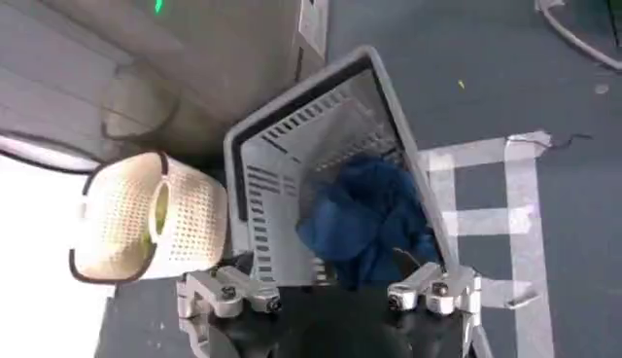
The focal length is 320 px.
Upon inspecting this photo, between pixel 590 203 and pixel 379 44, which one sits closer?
pixel 590 203

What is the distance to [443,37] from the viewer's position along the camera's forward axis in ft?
1.49

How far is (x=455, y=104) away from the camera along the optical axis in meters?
0.42

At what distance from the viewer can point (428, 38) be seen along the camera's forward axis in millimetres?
466

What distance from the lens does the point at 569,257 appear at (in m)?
0.33

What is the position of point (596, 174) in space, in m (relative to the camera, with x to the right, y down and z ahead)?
(0.296, -0.005, 0.328)

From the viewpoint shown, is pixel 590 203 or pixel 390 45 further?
pixel 390 45

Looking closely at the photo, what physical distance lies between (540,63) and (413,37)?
0.17 meters

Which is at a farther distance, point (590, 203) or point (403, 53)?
point (403, 53)

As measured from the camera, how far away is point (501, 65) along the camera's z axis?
401mm

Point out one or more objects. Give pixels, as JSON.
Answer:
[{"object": "blue cloth", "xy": [369, 219]}, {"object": "grey laundry basket", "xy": [321, 157]}]

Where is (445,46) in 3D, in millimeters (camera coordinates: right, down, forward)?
(192, -187, 449)

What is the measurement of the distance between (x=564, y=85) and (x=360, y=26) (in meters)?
0.31

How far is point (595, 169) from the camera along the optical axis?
32.9cm

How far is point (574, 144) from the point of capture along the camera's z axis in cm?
34.2

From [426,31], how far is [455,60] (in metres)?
0.07

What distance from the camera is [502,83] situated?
0.40 m

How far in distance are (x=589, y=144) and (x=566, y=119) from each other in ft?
0.12
